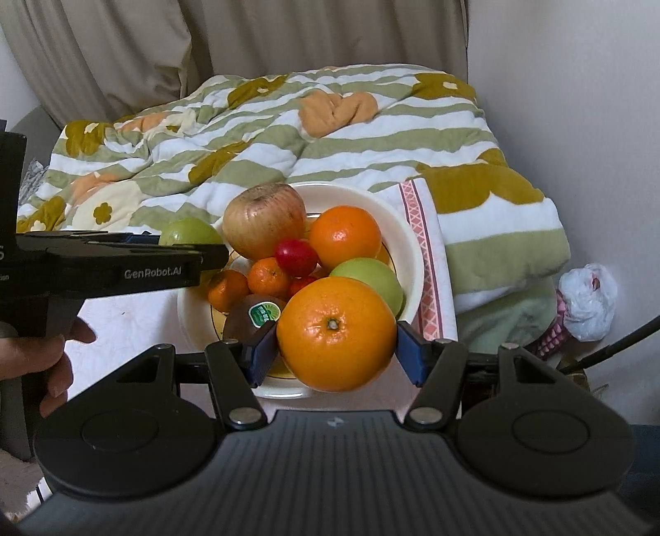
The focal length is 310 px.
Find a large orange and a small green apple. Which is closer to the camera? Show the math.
Large orange: pixel (335, 328), depth ≈ 11.6 cm
Small green apple: pixel (372, 272), depth ≈ 19.8 cm
Compare the depths: 11.6 < 19.8
Closer to the camera: large orange
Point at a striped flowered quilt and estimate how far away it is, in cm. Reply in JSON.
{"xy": [370, 127], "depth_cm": 73.5}
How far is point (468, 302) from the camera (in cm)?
40.7
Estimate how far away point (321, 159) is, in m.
0.696
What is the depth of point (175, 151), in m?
0.799
